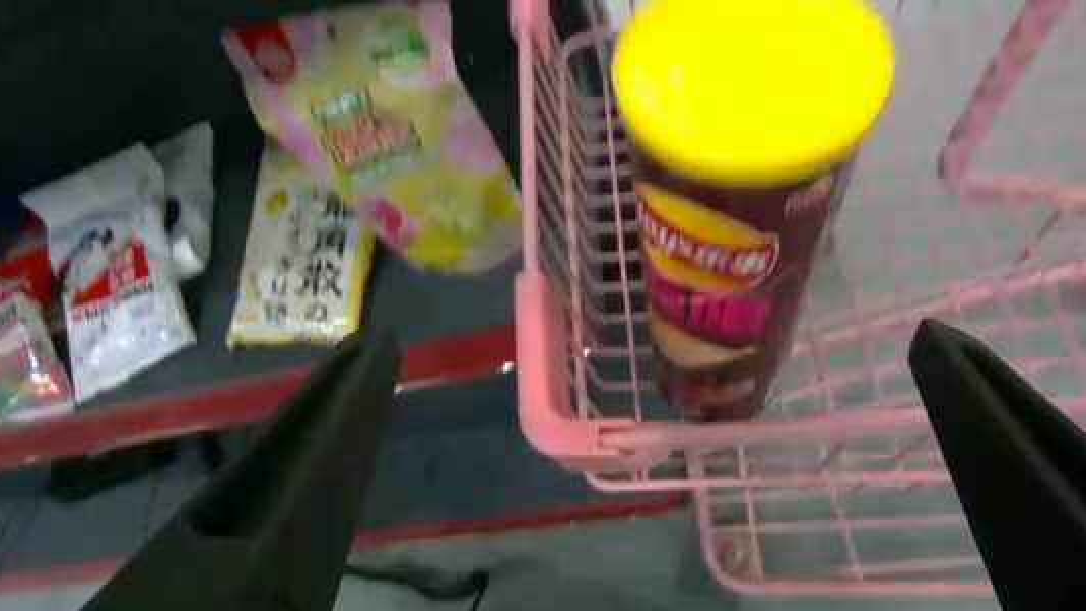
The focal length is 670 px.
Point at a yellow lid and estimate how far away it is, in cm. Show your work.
Location: (750, 78)
Endpoints: (618, 93), (888, 93)
Apparent size = 888 - 618 = 270 px
Real size ≈ 6.2 cm
Depth = focal length · real size / apparent size = 670 · 6.2 / 270 = 15.4 cm
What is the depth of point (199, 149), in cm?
68.2
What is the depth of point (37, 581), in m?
1.109
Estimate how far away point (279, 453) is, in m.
0.089
